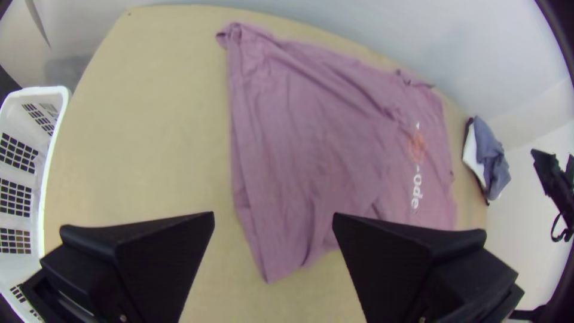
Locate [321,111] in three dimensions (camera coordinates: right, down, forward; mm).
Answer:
(77, -85, 313)

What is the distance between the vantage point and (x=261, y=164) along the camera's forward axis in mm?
270

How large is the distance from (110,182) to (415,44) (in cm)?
69.8

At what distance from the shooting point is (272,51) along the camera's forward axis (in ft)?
1.048

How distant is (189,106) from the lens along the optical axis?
0.868 feet

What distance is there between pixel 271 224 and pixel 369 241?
0.634 ft

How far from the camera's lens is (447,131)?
414mm

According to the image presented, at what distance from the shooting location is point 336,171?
0.295m

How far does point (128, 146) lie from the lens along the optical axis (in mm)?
231

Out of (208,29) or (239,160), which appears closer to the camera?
(239,160)

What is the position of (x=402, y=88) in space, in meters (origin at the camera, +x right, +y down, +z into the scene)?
(0.303, -0.180, 0.390)

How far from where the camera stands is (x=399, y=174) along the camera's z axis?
0.324 m

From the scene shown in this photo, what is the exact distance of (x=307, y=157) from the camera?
0.288 meters

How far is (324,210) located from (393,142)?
197mm

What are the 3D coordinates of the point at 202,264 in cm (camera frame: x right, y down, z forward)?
(-8.6, 12.2, 22.4)

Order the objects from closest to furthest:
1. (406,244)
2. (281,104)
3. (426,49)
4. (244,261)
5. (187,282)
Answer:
1. (406,244)
2. (187,282)
3. (244,261)
4. (281,104)
5. (426,49)

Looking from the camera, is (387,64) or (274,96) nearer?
(274,96)

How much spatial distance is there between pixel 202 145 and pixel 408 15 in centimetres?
50.9

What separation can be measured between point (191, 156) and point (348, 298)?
1.011 feet

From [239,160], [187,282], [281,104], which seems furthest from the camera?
[281,104]

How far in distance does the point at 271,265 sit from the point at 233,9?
464mm

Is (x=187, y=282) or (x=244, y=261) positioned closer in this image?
(x=187, y=282)

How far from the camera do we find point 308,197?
276 millimetres
